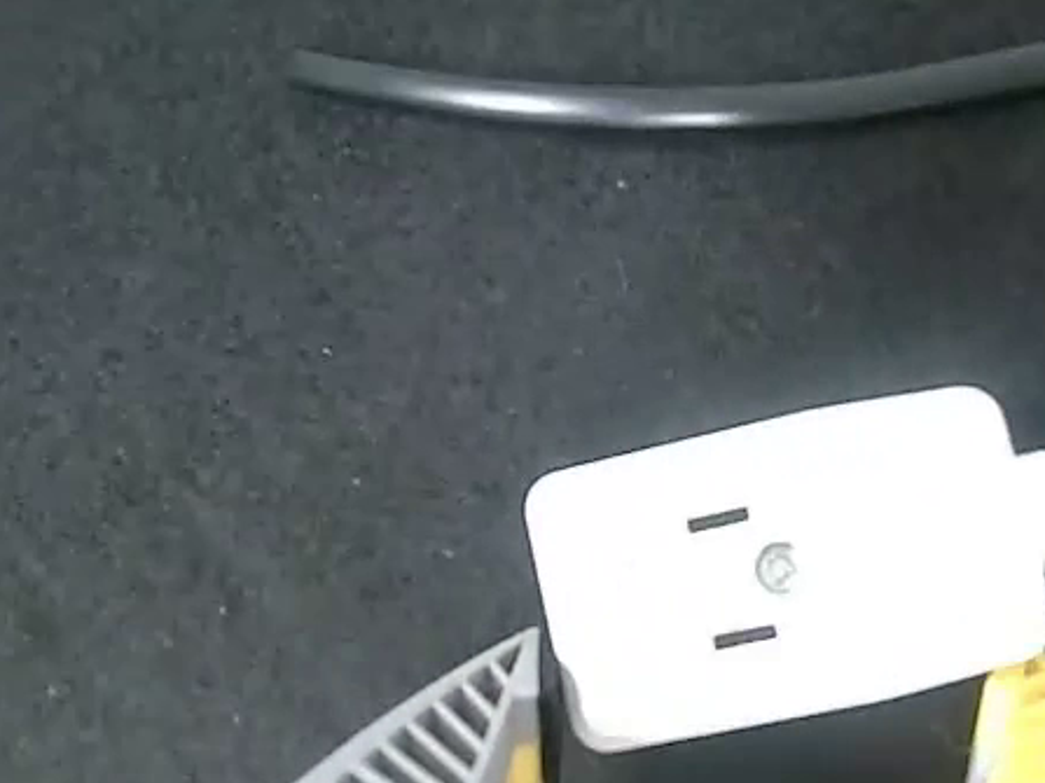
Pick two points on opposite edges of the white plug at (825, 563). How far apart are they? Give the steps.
Physical size ≈ 3.3 cm
Edges: (792, 414), (857, 704)
Apparent size = √((857 - 792)² + (704 - 414)²) = 297 px
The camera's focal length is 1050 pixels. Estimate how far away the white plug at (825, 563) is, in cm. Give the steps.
Depth = focal length × physical size / apparent size = 1050 × 3.3 / 297 = 11.7 cm
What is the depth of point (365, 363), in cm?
18.7
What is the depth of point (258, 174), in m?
0.203
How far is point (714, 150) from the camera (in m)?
0.168
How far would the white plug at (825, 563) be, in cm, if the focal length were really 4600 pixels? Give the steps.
Depth = focal length × physical size / apparent size = 4600 × 3.3 / 297 = 51.1 cm
